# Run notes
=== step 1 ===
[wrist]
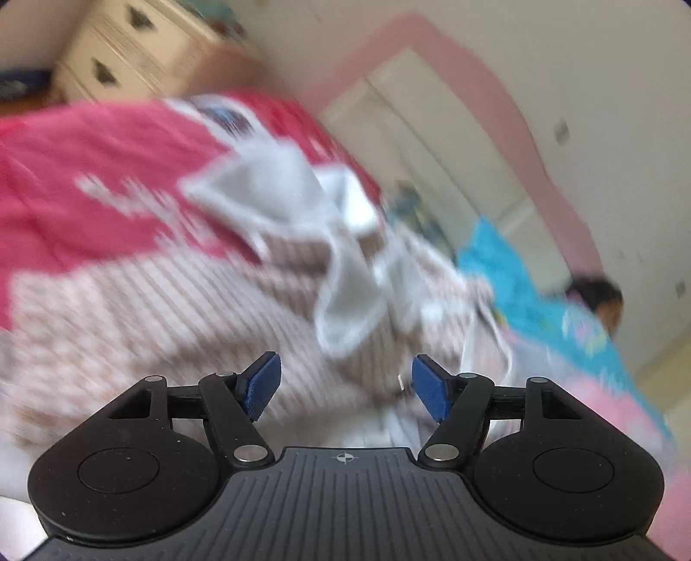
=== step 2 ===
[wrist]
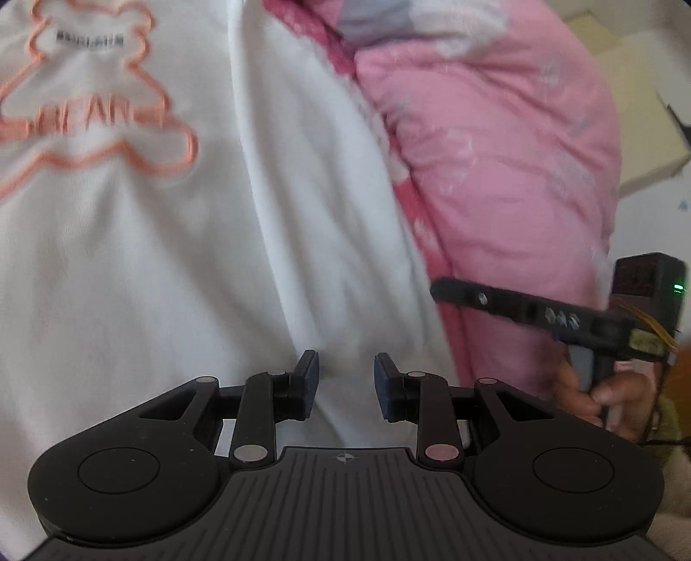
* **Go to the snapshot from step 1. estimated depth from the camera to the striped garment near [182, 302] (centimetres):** 15.9
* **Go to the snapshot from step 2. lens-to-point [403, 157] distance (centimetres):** 39.5
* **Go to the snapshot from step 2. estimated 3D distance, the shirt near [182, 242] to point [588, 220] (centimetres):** 44.3
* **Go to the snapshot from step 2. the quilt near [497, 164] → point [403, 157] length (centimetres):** 13.2
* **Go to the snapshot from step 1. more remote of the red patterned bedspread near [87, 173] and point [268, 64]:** point [268, 64]
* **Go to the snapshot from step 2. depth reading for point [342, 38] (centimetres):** 38.8
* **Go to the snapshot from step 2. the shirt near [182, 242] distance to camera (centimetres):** 13.4
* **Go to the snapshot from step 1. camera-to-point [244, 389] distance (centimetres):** 8.9
